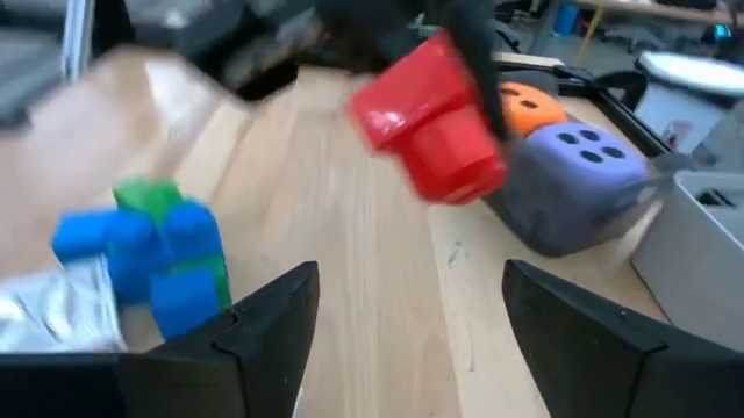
If a waterline drawn on the image rose steadily from its bottom edge, which of the small green brick at x=145, y=196 or the small blue plastic brick at x=184, y=302 would it reach last?
(A) the small green brick
(B) the small blue plastic brick
=> (A)
If a spotlight crossed the photo starting at the left edge, would it light the small blue plastic brick at x=184, y=302 after or before lighting the centre?
(A) before
(B) after
=> (A)
Suppose the image were accidentally flipped top-to-bottom. On which side of centre would the small green brick at x=145, y=196 then be, right or left?
(A) left
(B) right
=> (A)
If I push the small green brick at x=145, y=196 from its left side, will it move away from the centre or toward the centre of the photo?
(A) toward the centre
(B) away from the centre
=> (A)
